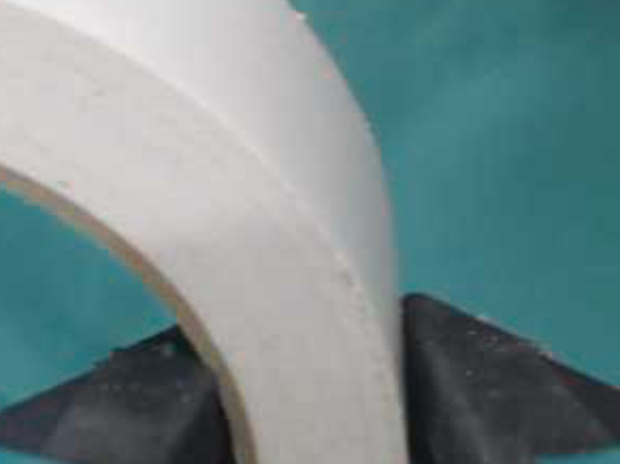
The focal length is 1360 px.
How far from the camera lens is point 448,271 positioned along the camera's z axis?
1.216ft

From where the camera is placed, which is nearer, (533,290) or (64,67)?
(64,67)

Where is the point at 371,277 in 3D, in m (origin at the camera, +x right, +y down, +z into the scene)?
(0.006, 0.004, 0.124)

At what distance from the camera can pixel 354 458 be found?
0.412 feet

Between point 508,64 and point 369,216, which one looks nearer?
point 369,216

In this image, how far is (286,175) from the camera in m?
0.112

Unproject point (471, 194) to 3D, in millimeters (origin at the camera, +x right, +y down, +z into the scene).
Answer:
(44, -10, 368)

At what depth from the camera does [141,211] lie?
11.4 centimetres

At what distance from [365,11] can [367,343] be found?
28.6 centimetres

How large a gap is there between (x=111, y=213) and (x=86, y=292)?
0.314 metres

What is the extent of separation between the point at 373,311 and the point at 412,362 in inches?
0.64

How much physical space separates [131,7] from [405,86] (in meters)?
0.275

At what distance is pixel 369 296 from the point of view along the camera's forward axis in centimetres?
11.8

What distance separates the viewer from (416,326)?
0.436 ft

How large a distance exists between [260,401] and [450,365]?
1.8 cm

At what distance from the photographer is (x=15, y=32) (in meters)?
0.106

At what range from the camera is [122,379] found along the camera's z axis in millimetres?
115

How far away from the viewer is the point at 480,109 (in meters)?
0.370

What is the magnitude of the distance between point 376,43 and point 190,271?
28.3 centimetres

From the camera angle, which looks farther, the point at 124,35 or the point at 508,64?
the point at 508,64

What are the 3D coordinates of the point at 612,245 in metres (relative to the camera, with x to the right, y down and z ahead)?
(0.076, 0.004, 0.344)
